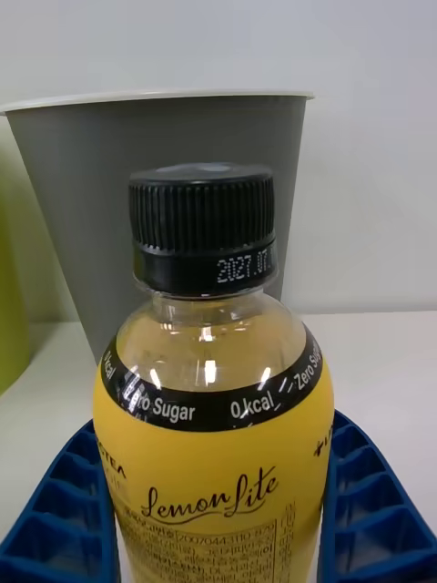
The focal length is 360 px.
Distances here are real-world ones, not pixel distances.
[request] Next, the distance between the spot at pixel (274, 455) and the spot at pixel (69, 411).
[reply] I get 263 millimeters.
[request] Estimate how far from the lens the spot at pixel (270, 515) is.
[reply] About 89 millimeters.
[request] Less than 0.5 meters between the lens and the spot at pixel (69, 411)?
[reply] yep
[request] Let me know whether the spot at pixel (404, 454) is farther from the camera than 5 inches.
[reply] yep
